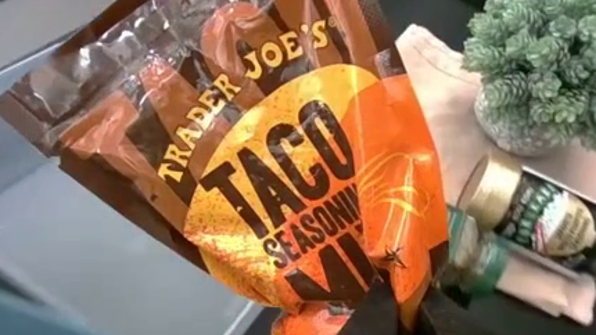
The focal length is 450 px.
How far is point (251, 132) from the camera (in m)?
0.101
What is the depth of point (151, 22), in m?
0.097
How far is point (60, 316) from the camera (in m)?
0.168
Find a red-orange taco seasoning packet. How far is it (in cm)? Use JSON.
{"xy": [222, 107], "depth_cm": 10.0}
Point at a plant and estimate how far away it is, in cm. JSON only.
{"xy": [563, 46], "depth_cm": 31.1}
